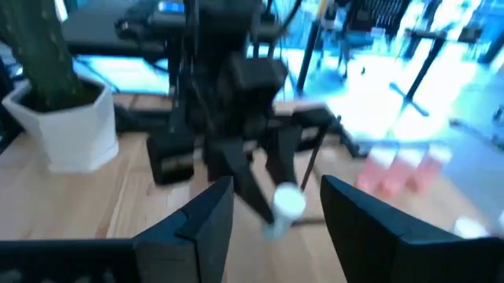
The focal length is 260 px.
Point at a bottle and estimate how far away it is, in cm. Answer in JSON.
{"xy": [380, 156], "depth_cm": 29.0}
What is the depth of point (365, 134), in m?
2.285
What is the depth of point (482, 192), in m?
1.868
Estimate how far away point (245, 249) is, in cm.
39.9
